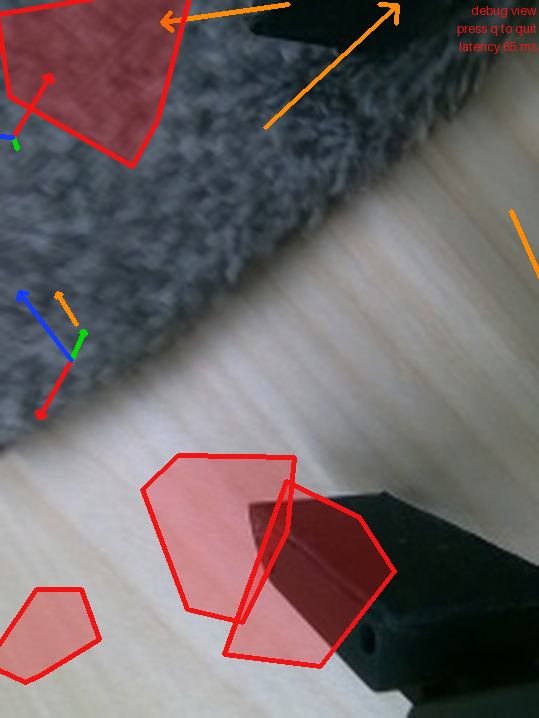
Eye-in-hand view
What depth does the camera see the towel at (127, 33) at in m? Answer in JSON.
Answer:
{"estimate_m": 0.105}
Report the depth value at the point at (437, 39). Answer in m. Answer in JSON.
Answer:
{"estimate_m": 0.088}
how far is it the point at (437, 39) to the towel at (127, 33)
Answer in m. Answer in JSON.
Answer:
{"estimate_m": 0.052}
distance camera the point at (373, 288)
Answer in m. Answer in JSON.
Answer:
{"estimate_m": 0.111}
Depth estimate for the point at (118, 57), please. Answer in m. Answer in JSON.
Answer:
{"estimate_m": 0.105}
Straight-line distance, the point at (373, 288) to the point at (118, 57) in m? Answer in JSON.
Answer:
{"estimate_m": 0.059}
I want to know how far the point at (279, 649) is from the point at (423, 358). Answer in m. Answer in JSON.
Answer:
{"estimate_m": 0.058}
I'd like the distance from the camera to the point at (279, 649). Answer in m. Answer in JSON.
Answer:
{"estimate_m": 0.117}
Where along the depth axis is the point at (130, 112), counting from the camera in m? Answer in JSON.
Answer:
{"estimate_m": 0.104}
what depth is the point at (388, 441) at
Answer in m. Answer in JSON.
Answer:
{"estimate_m": 0.111}
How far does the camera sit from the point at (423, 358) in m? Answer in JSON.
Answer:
{"estimate_m": 0.109}
